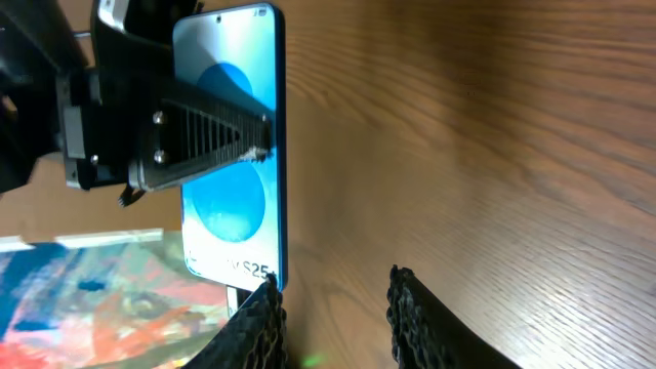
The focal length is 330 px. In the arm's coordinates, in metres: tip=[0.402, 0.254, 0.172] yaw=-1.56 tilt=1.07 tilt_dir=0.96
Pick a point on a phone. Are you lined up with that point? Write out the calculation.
Phone: pixel (230, 214)
Spot straight below the gripper: (578, 263)
Gap right in the image ~ -0.112 m
Gap up in the image ~ 0.026 m
Image right, in the arm's axes = (cos(yaw), sin(yaw)) = (cos(-1.56), sin(-1.56)) = (0.011, -1.000)
Image up, in the arm's axes = (-sin(yaw), cos(yaw)) = (1.000, 0.011)
Move = gap right * image right + gap up * image up = -0.112 * (0.011, -1.000) + 0.026 * (1.000, 0.011) = (0.025, 0.112) m
Target = tip + move = (0.402, 0.254) + (0.025, 0.112) = (0.427, 0.366) m
Length of the move = sqrt(0.025**2 + 0.112**2) = 0.115 m
Lined up (within 0.02 m)? 0.115 >= 0.02, so no
